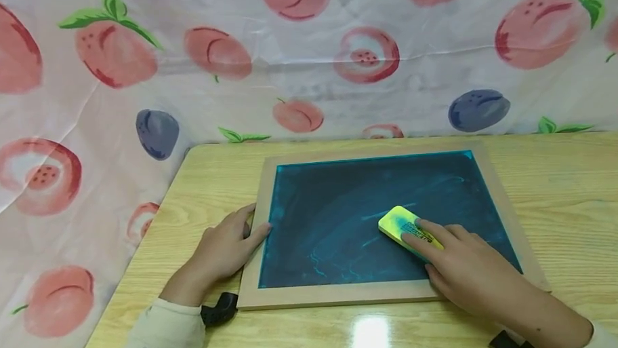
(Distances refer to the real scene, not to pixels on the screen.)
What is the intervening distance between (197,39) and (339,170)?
309 mm

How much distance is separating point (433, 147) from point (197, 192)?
44.0 centimetres

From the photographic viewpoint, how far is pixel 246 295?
1.467 ft

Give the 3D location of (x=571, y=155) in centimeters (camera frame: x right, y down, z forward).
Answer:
(44.4, -3.5, 51.0)

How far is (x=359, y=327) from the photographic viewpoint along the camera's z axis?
40.3 centimetres

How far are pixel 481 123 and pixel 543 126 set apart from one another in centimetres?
11.2

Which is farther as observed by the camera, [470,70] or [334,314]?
[470,70]

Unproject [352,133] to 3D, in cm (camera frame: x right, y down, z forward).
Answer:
(8.5, -8.7, 62.5)

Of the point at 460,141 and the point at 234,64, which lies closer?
the point at 234,64

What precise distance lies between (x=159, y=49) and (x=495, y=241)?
582 mm

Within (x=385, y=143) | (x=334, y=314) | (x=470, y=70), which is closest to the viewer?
(x=334, y=314)

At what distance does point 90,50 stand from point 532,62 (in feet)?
2.065

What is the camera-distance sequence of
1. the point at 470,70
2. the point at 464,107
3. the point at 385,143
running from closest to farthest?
the point at 470,70 < the point at 464,107 < the point at 385,143

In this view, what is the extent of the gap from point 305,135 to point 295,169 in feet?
0.303

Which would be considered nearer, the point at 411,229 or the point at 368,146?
the point at 411,229

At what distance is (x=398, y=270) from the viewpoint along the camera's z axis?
1.405 ft

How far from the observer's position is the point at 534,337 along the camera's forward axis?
281 millimetres

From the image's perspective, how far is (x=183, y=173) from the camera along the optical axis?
65.8 cm

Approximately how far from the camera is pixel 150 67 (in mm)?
552

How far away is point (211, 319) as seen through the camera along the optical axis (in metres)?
0.419

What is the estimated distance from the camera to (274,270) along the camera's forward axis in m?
0.463

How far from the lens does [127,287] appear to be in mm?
506

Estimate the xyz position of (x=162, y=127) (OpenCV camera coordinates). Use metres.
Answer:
(-0.268, -0.094, 0.636)
